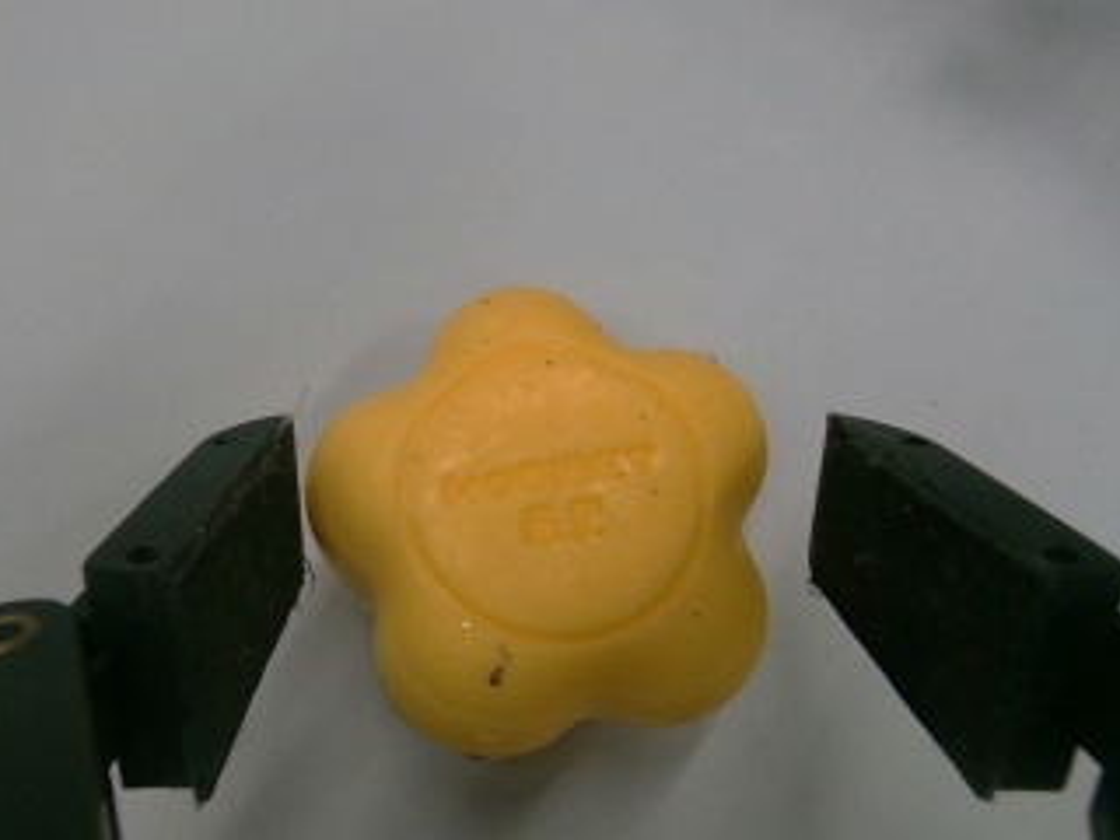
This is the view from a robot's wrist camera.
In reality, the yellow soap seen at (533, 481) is 5.9 centimetres wide.
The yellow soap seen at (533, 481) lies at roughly 9.7 centimetres from the camera.
